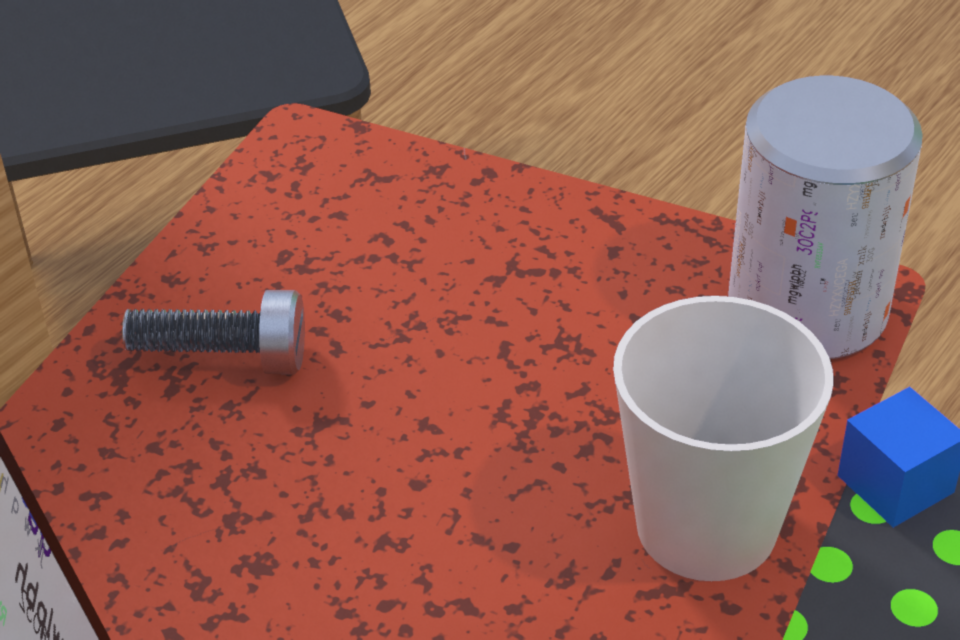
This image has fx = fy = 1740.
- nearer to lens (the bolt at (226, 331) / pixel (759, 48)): The bolt at (226, 331)
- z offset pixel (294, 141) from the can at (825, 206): 193 mm
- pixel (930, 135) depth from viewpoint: 2428 mm
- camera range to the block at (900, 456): 699 mm
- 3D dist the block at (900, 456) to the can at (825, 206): 108 mm
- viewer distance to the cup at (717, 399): 713 mm
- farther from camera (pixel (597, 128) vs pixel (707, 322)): Pixel (597, 128)
